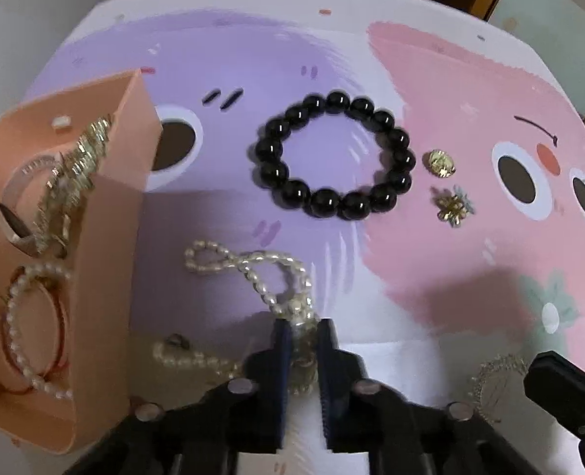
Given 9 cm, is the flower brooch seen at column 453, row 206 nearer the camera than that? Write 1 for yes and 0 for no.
0
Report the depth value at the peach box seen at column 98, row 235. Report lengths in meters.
Approx. 0.101 m.
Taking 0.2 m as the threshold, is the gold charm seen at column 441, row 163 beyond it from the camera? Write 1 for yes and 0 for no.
0
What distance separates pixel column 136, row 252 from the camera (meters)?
Approx. 0.137 m.
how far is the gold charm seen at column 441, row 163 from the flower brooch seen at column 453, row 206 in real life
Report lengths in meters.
Approx. 0.031 m.
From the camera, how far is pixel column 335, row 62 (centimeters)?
Approx. 20.0 cm.
